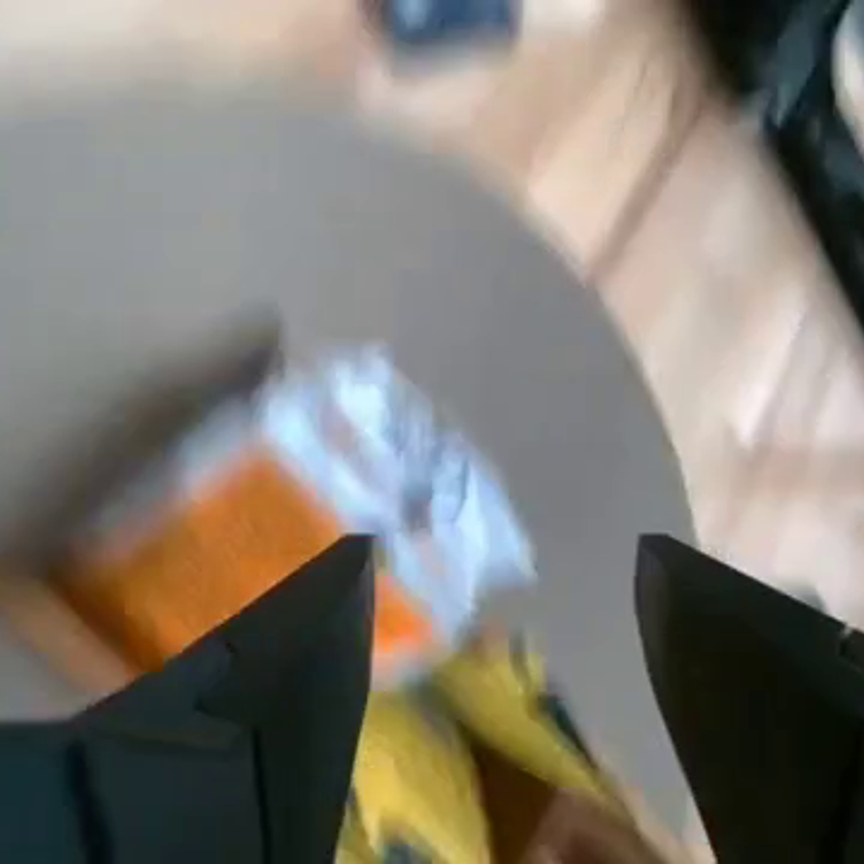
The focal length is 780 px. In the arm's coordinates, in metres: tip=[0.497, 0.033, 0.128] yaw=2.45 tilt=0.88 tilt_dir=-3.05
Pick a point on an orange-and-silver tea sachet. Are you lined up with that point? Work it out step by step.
Orange-and-silver tea sachet: pixel (241, 534)
Spot straight below the gripper: (168, 592)
Gap right in the picture ≈ -0.011 m (as if seen from straight overhead; perspective puts the point's pixel right of the landing spot)
Gap up in the picture ≈ 0.009 m
Picture right, in the arm's axes = (cos(yaw), sin(yaw)) = (cos(2.45), sin(2.45)) = (-0.770, 0.638)
Picture up, in the arm's axes = (-sin(yaw), cos(yaw)) = (-0.638, -0.770)
Move = gap right * picture right + gap up * picture up = -0.011 * (-0.770, 0.638) + 0.009 * (-0.638, -0.770) = (0.003, -0.014) m
Goal = tip + move = (0.497, 0.033) + (0.003, -0.014) = (0.500, 0.019) m
Length of the move = sqrt(0.003^2 + (-0.014)^2) = 0.014 m
Lined up (within 0.02 m)? 0.014 < 0.02, so yes
